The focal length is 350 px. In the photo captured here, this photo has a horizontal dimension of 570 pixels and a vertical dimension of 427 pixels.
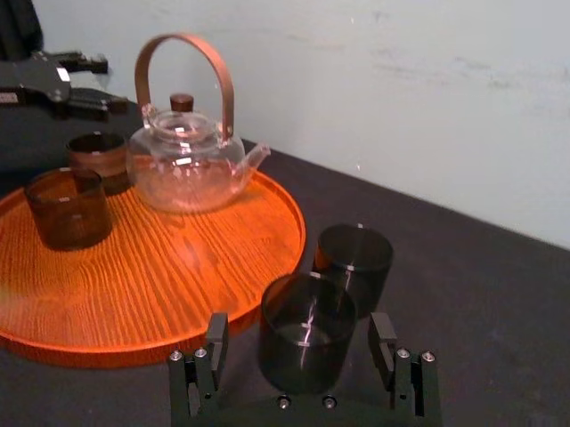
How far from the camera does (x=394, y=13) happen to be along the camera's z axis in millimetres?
435

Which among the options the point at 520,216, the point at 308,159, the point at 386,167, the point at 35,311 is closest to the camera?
the point at 35,311

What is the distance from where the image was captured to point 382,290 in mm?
343

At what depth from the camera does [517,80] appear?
397 mm

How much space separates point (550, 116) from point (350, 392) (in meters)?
0.38

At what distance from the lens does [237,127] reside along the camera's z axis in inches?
25.63

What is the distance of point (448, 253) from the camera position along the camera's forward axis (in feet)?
1.32

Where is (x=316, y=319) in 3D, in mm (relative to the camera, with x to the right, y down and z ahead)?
(25, 84, 291)

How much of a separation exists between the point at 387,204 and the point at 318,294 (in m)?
0.25

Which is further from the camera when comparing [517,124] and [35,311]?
[517,124]

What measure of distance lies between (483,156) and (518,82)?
92mm

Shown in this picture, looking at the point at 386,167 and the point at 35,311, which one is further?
the point at 386,167

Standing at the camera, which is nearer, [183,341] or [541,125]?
[183,341]

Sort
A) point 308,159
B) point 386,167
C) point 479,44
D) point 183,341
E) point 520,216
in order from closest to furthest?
point 183,341 < point 479,44 < point 520,216 < point 386,167 < point 308,159

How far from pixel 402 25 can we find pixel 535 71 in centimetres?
16.2

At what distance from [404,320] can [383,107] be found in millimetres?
308

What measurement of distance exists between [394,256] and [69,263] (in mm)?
332

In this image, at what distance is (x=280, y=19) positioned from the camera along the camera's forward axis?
0.52 m

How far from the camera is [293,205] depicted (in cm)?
43.6

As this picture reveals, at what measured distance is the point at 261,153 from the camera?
0.39m

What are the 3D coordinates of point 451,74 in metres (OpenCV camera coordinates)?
(0.204, -0.179, 0.429)

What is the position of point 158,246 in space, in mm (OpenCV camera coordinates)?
(-135, 29, 366)

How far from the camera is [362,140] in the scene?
529 millimetres
